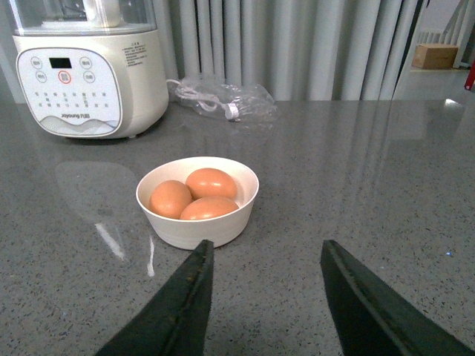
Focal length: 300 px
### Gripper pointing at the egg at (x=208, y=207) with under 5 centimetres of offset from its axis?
no

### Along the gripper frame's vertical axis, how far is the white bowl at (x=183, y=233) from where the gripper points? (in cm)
down: 9.8 centimetres

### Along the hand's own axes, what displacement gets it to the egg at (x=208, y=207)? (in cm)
left: 3.5 centimetres, down: 8.2 centimetres, forward: 14.2 centimetres

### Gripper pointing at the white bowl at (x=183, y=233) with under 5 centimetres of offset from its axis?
no

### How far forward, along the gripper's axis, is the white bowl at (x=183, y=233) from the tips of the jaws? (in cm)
about 12.3 centimetres

